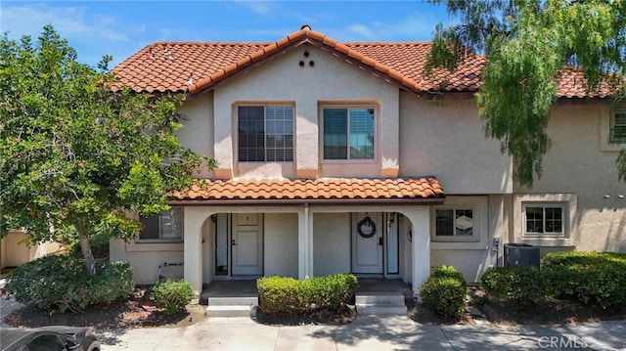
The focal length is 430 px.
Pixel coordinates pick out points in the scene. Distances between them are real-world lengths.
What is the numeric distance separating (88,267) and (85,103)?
3.78 metres

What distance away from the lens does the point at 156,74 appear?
12.4 m

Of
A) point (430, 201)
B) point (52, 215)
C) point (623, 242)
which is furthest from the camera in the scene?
point (623, 242)

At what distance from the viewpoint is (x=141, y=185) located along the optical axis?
8383 millimetres

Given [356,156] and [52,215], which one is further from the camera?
[356,156]

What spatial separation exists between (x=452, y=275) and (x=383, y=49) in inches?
326

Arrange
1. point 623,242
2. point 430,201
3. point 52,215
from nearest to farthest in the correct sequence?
point 52,215
point 430,201
point 623,242

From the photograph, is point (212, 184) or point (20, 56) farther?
point (212, 184)

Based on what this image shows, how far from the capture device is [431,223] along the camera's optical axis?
12250mm

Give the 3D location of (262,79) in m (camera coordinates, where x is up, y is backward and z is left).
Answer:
(2.52, -11.35, 1.32)

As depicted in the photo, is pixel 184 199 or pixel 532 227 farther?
pixel 532 227

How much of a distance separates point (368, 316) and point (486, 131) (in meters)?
4.90

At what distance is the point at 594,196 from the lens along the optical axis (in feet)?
40.5

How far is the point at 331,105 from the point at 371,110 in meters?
1.09

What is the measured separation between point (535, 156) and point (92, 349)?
8548 millimetres

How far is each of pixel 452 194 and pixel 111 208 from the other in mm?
8397

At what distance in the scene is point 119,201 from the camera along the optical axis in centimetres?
899

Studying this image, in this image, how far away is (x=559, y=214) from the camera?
12484 millimetres

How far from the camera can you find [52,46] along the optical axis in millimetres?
9000

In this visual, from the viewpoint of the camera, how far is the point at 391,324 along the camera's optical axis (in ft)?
31.3

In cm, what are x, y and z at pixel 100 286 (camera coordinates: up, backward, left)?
(-244, -944, 465)

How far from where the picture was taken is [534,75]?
23.5ft

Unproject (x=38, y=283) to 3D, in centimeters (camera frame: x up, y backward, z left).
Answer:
(-234, -938, 596)
